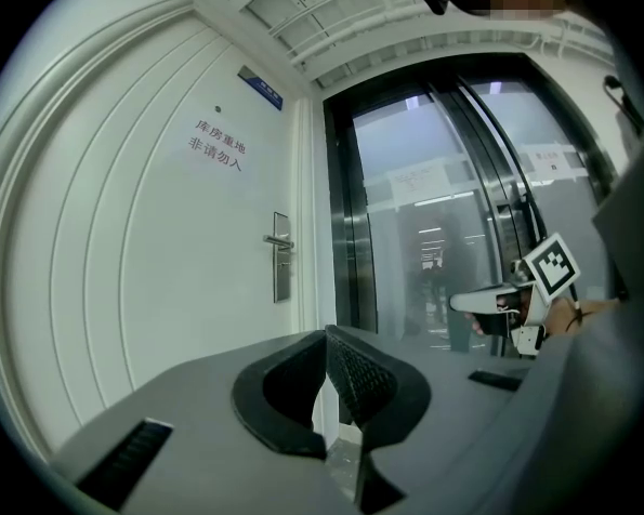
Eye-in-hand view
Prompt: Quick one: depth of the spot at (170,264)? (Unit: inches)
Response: Measured from the camera, the spot at (170,264) is 11.6 inches away.

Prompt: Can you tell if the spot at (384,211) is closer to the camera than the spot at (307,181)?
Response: no

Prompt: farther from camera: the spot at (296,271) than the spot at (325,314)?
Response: no

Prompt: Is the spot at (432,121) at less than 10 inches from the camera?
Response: no

